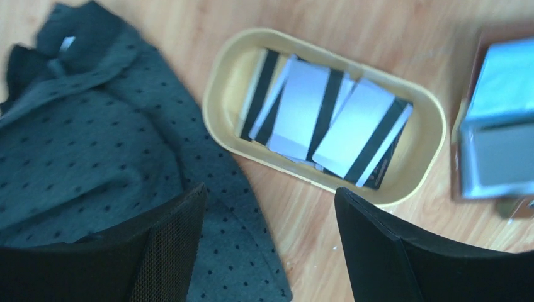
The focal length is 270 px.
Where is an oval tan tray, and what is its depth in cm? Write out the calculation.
Position in the image: (419, 145)
Edge pixels: (211, 75), (434, 161)
Span in pixels = √((434 - 211)² + (161 - 75)²) = 239 px
Actual span ≈ 19.1 cm
Distance from the camera = focal length · actual span / span in pixels = 270 · 19.1 / 239 = 21.6 cm
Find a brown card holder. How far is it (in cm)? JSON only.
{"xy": [514, 207], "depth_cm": 23.7}
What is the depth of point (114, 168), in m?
0.211
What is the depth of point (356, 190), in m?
0.247
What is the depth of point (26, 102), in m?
0.208
